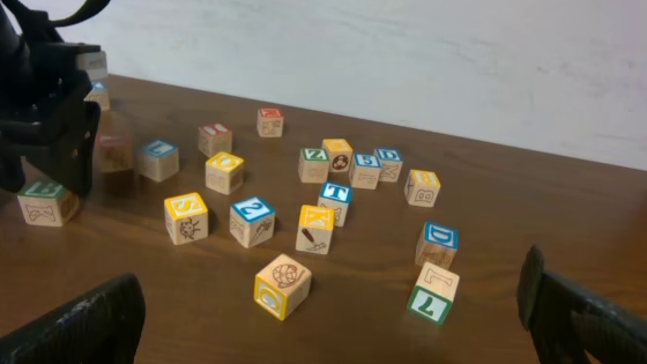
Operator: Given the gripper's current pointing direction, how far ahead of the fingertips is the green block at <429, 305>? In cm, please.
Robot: 15.2 centimeters or so.
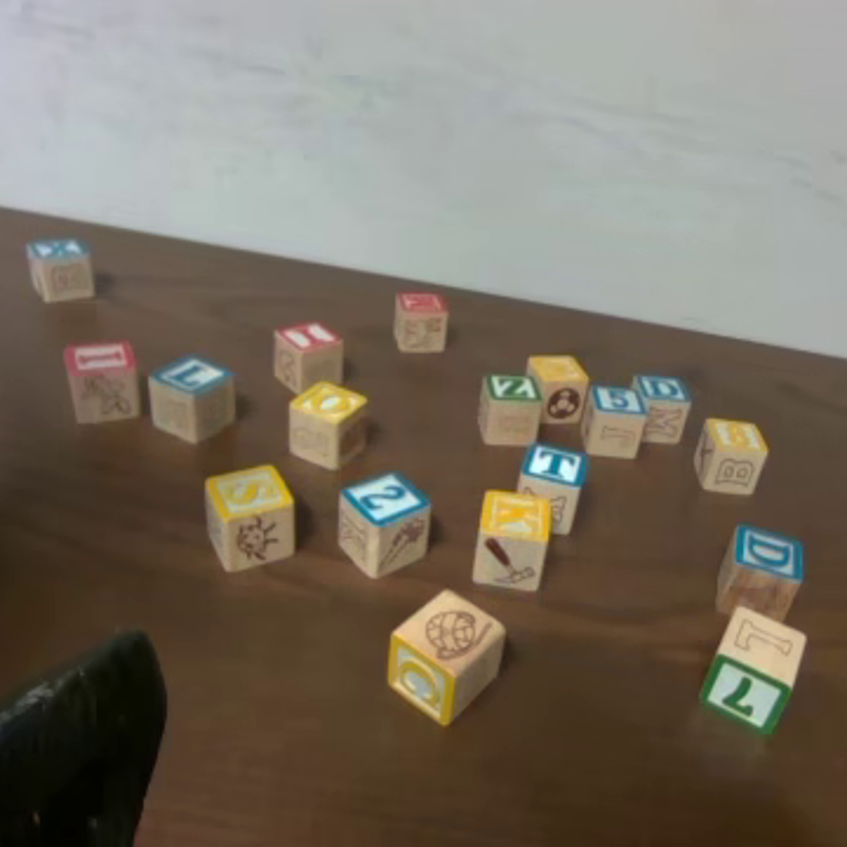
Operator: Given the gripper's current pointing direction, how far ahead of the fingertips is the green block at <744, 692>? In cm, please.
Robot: 15.2 centimeters or so.
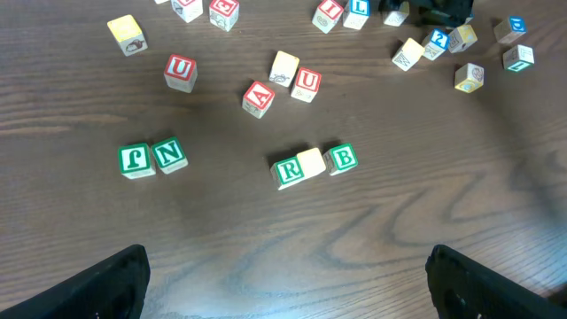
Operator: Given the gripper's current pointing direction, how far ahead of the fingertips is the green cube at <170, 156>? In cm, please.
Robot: 21.4 centimeters or so.
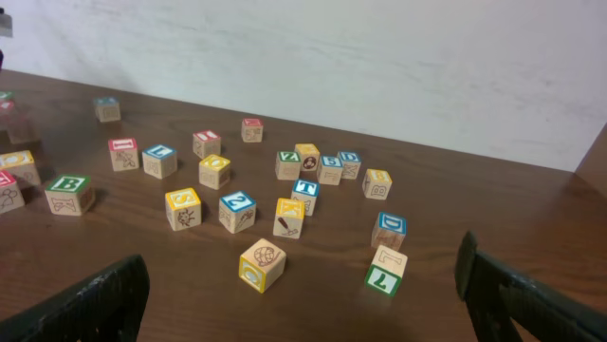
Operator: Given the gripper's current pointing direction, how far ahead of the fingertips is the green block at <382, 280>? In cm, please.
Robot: 15.2 centimeters or so.
